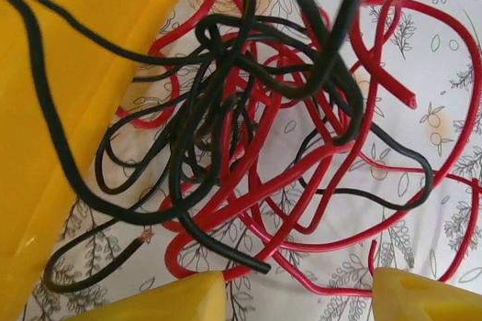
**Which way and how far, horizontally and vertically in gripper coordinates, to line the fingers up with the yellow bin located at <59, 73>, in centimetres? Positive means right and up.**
[-5.9, 5.2]

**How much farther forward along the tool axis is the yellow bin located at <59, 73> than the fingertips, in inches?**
0.7

